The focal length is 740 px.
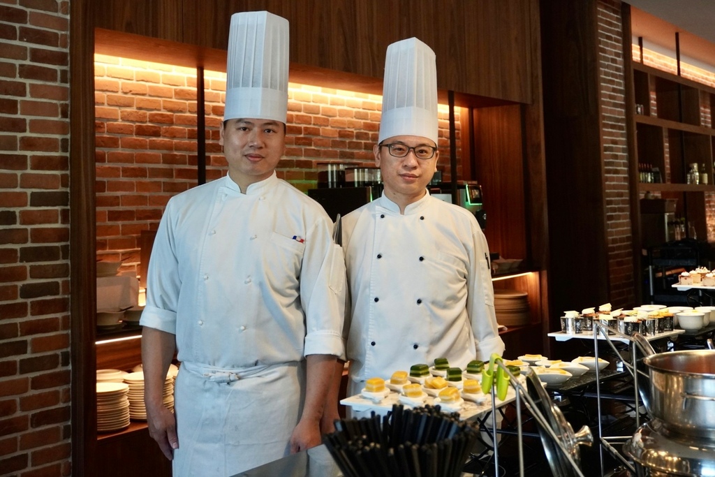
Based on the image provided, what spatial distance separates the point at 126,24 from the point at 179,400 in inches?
66.3

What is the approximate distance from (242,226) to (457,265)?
82 centimetres

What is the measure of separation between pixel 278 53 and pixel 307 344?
996mm

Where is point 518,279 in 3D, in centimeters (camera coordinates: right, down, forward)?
(124, 32, 570)

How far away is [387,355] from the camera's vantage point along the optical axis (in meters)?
2.56

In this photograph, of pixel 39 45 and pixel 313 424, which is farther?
pixel 39 45

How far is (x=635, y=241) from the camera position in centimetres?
678

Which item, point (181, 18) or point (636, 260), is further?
point (636, 260)

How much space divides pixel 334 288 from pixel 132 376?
1362 mm

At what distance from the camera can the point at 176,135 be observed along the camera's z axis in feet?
13.0

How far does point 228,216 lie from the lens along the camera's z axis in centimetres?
233

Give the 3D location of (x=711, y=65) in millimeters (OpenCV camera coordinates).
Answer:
(4586, -2232, 9586)

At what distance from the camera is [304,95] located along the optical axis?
15.1ft

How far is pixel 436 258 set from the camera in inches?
104

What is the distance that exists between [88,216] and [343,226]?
0.99 metres

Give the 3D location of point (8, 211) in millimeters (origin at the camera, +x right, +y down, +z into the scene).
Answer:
(-1273, -97, 2703)

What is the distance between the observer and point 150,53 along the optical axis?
3.54 m

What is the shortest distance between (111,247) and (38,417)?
1.09 m

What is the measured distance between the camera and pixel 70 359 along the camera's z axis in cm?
286

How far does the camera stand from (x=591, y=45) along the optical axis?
637 centimetres

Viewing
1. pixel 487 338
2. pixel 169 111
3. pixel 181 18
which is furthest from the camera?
pixel 169 111

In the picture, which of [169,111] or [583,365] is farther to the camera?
[169,111]

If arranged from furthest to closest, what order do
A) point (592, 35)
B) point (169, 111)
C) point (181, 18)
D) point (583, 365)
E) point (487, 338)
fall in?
point (592, 35)
point (169, 111)
point (181, 18)
point (487, 338)
point (583, 365)
